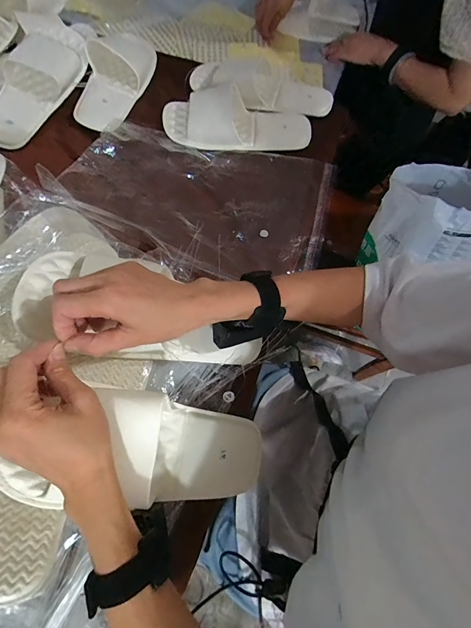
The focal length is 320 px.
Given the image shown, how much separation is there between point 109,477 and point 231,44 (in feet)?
3.273

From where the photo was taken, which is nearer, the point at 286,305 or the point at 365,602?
the point at 365,602

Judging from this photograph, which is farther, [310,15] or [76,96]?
[310,15]

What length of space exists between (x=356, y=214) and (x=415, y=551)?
3.218 feet

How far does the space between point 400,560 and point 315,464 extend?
277mm

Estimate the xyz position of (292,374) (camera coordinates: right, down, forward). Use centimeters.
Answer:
(11.1, 11.7, 63.0)

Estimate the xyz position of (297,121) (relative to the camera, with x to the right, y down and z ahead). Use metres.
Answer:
(0.106, -0.332, 0.561)

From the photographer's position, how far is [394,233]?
69.0cm

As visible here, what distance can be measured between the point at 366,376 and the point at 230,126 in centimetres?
93.3

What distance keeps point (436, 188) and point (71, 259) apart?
0.817 metres

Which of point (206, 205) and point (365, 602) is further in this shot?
point (206, 205)

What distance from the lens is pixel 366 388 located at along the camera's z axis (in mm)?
555

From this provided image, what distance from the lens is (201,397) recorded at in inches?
15.61

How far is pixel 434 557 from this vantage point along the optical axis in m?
0.179

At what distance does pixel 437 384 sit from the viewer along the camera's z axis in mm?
272

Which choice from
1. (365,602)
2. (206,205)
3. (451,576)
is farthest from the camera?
(206,205)

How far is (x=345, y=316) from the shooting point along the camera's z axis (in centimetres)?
35.1

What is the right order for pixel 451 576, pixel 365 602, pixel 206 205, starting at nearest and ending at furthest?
pixel 451 576 < pixel 365 602 < pixel 206 205

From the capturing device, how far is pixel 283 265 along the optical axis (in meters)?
0.478

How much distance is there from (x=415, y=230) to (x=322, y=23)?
0.697m

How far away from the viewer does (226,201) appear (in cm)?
51.7

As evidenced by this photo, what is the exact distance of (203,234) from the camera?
47.2 centimetres

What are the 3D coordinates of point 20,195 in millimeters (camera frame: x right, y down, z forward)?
(-272, -150, 411)
